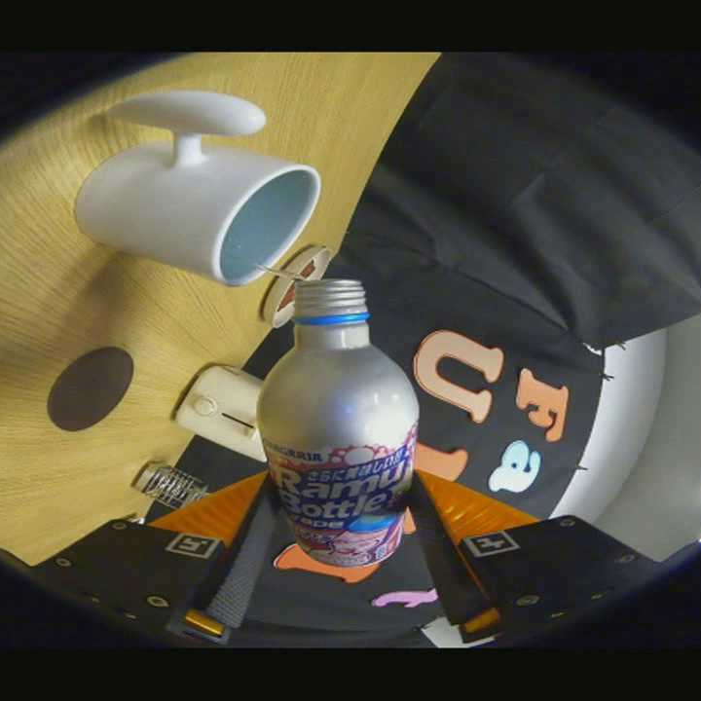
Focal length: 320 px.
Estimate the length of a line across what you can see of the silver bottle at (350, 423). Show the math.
True span ≈ 5.9 cm
Opposite edges: (257, 414), (416, 430)
Span in pixels = √((416 - 257)² + (430 - 414)²) = 160 px
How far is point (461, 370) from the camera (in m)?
0.85
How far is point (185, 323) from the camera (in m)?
0.32
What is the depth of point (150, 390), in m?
0.33
